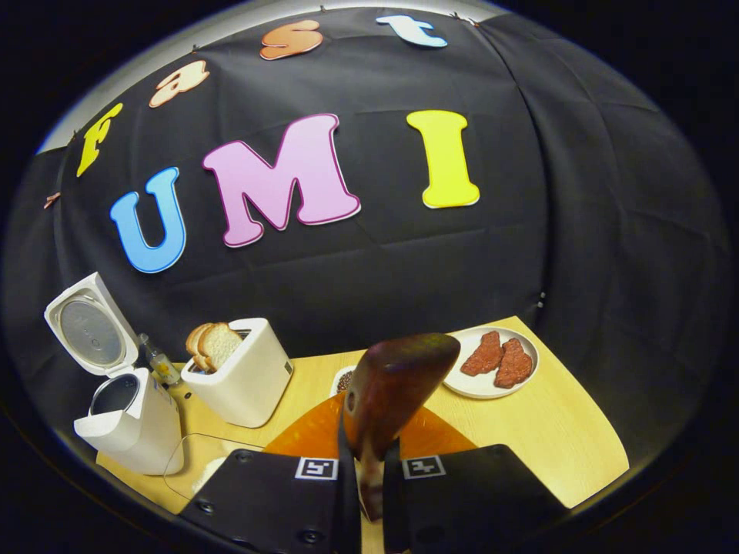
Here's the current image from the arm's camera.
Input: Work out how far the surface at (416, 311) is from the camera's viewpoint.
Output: The camera sees the surface at (416, 311) at a depth of 66.0 centimetres.
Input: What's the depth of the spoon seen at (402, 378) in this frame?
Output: The camera depth at the spoon seen at (402, 378) is 6.2 centimetres.
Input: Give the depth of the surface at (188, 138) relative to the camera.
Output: The range from the camera to the surface at (188, 138) is 41.0 centimetres.
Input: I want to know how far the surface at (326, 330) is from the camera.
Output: From where the picture was taken, the surface at (326, 330) is about 64.8 centimetres away.
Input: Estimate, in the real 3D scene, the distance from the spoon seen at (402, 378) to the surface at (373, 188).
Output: In the real scene, the spoon seen at (402, 378) and the surface at (373, 188) are separated by 53.9 centimetres, point to point.
